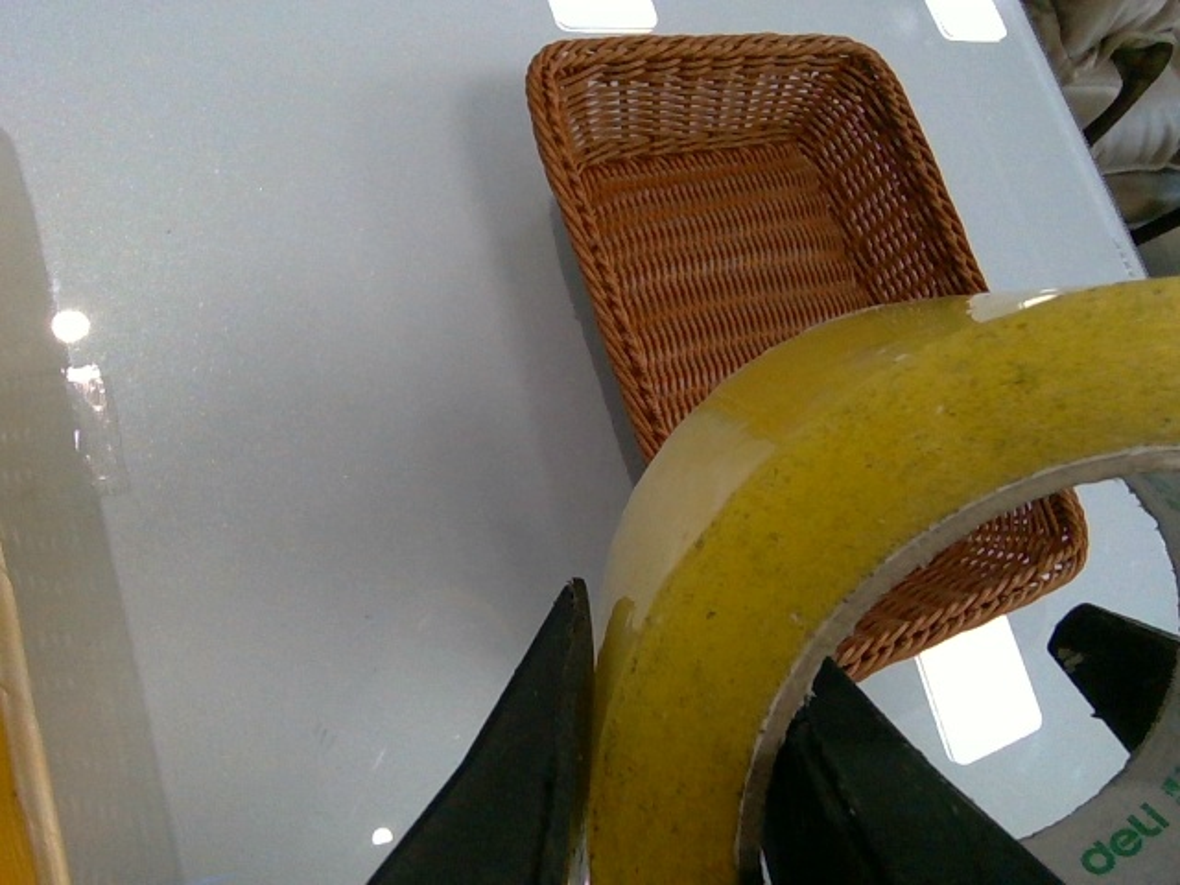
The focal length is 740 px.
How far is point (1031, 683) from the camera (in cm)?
42.7
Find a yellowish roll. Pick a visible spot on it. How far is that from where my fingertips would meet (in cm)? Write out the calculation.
Where the fingertips would meet: pixel (653, 607), depth ≈ 10.2 cm
Yellowish roll: pixel (867, 461), depth ≈ 6.6 cm
Forward = object depth - fingertip depth = 6.6 - 10.2 = -3.6 cm
Right of the fingertips ≈ 1.6 cm
Down from the fingertips ≈ -2.1 cm
Straight-line distance = √(forward² + right² + down²) = √((-3.6)² + 1.6² + (-2.1)²) = 4.5 cm
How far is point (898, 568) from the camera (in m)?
0.068
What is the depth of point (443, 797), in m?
0.063
